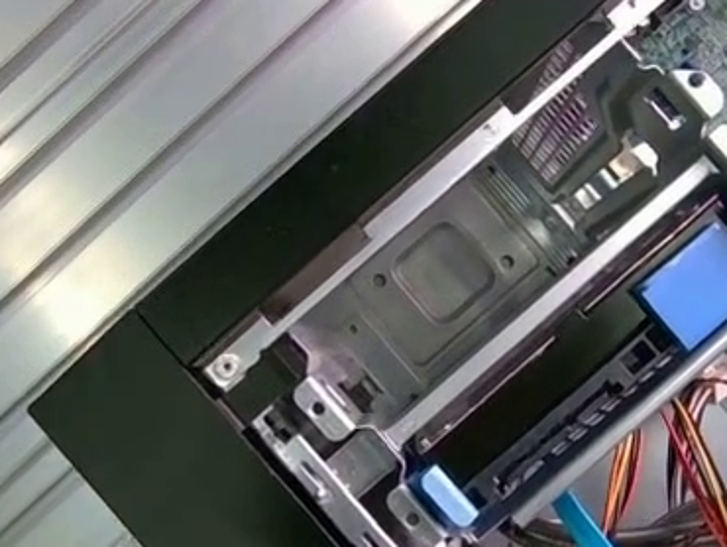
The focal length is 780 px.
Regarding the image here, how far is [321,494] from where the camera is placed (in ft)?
0.59

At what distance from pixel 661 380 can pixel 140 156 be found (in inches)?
10.24

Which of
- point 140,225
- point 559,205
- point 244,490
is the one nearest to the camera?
point 244,490

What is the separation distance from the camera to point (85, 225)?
0.37m

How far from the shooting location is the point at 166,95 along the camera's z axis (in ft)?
1.21

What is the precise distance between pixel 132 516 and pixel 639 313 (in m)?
0.13

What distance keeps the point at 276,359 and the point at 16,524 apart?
0.24m

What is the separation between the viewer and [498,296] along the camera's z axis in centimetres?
34.4

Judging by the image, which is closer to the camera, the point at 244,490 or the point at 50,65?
the point at 244,490

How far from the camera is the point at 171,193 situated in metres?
0.36

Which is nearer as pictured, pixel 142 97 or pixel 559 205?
pixel 559 205

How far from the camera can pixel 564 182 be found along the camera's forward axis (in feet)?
1.00

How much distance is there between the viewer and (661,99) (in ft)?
0.67

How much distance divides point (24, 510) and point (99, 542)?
0.125ft

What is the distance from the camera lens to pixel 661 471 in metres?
0.33

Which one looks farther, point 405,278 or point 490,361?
point 405,278

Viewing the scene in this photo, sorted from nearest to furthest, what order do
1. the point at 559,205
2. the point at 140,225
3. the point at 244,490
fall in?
the point at 244,490
the point at 559,205
the point at 140,225

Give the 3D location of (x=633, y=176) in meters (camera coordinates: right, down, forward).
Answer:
(0.086, -0.031, 0.246)

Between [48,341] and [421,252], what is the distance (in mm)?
177

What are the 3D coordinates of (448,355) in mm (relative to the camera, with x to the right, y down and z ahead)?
(38, 36, 342)

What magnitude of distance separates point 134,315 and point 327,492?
0.200 ft

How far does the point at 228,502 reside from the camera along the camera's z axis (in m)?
0.18

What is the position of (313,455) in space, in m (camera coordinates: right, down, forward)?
(-0.012, 0.043, 0.181)
